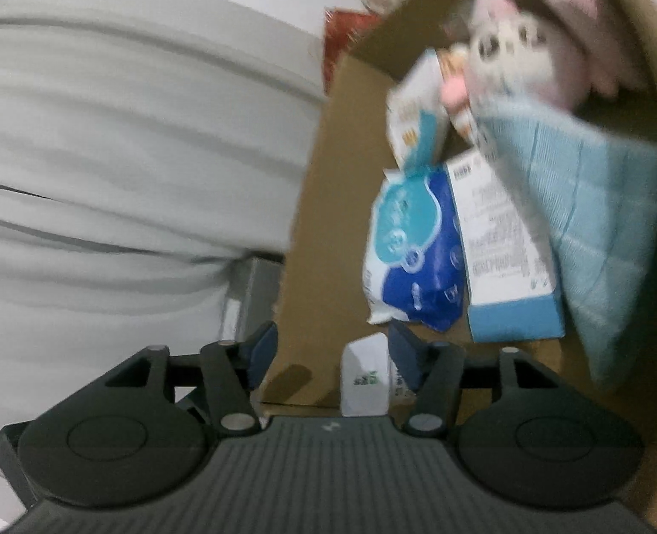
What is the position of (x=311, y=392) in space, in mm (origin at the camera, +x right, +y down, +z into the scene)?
(-15, 105, 250)

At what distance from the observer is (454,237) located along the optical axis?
0.229 metres

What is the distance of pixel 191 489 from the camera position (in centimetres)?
3.9

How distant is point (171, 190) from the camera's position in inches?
42.05

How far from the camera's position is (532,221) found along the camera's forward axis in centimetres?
17.1

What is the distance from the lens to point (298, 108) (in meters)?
1.320

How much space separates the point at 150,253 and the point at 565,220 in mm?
1287

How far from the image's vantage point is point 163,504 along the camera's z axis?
34 millimetres

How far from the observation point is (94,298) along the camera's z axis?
3.307 ft

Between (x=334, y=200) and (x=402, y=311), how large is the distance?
0.405 ft

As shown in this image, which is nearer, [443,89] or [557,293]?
[557,293]

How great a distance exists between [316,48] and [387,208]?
4.274 ft

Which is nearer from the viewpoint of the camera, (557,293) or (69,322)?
(557,293)

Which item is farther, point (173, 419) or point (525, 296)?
point (525, 296)

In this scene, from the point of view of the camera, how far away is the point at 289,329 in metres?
0.261

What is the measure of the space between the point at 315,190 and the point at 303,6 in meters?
1.492

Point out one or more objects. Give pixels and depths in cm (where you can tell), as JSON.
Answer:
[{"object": "small white tissue pack", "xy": [366, 377], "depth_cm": 23.3}, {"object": "white-and-blue carton", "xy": [506, 250], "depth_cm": 18.9}, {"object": "light blue cloth", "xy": [604, 232]}, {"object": "blue-and-white wipes pack", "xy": [412, 257], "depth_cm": 24.8}, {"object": "pink plush toy", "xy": [514, 48], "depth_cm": 15.4}]

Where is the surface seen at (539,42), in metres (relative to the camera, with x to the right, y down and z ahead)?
(0.150, -0.159, 0.143)
